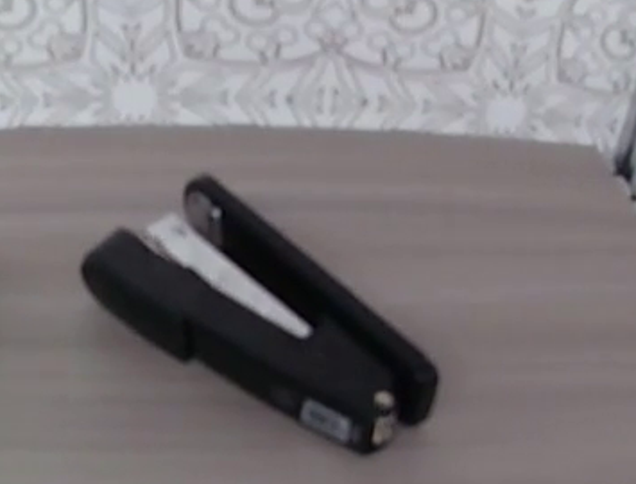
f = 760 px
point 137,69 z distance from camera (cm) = 45.3
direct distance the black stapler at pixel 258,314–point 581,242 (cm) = 20.1
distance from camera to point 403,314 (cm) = 33.0
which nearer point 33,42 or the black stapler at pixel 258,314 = black stapler at pixel 258,314
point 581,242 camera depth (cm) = 39.1
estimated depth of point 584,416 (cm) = 29.1
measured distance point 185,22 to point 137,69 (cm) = 4.4
